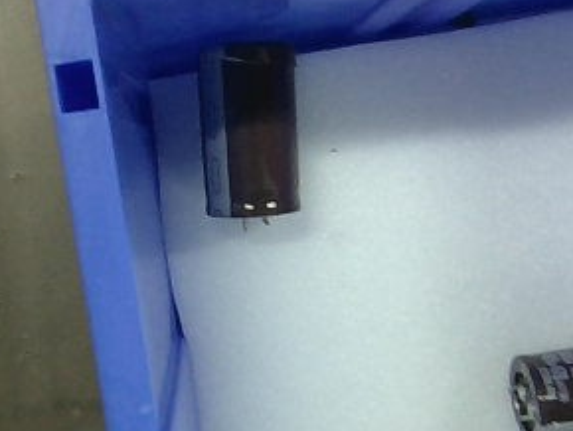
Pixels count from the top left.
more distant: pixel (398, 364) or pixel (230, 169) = Pixel (398, 364)
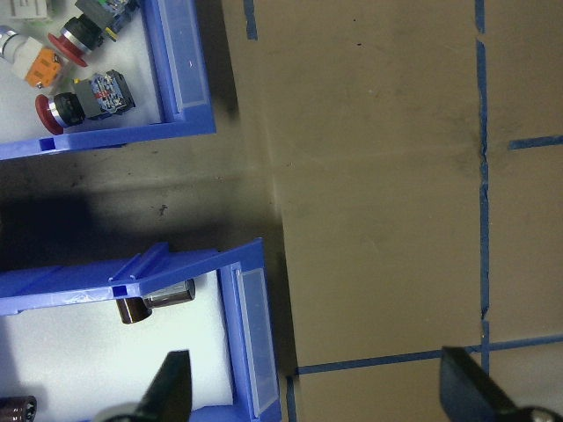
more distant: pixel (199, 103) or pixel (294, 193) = Pixel (294, 193)
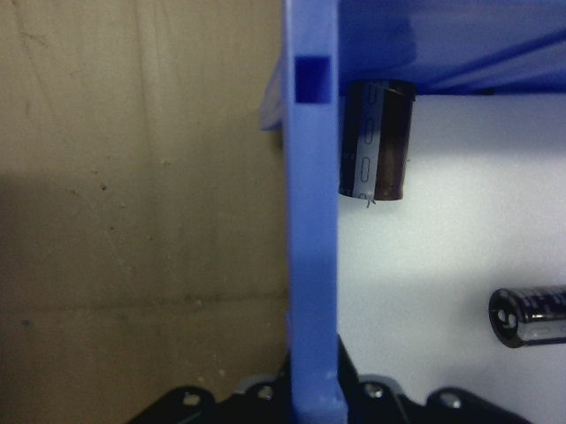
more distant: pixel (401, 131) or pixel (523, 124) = Pixel (523, 124)
